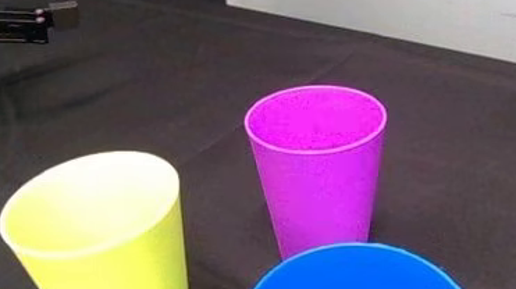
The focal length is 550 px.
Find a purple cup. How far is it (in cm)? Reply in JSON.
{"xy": [316, 134], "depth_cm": 28.5}
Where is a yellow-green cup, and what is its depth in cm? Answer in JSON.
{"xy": [93, 227], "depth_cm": 22.8}
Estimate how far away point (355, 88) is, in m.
0.458
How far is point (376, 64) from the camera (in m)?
0.494
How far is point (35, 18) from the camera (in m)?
0.373
